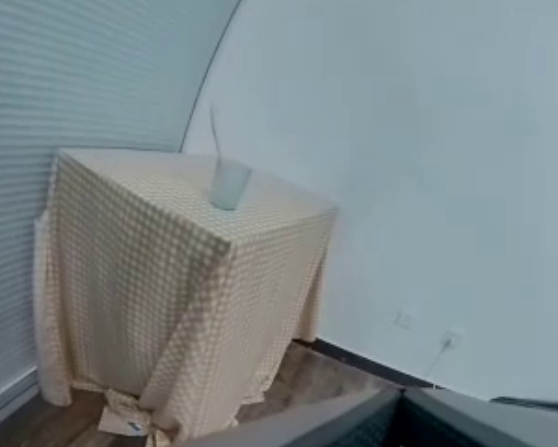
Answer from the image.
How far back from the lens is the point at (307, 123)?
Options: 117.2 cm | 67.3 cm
117.2 cm
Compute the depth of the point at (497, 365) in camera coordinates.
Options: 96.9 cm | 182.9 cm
96.9 cm
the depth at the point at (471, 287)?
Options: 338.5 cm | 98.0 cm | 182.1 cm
98.0 cm
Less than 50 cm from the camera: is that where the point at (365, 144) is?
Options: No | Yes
No
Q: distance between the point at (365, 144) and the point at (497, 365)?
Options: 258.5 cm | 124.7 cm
124.7 cm
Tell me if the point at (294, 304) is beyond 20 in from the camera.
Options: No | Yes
Yes
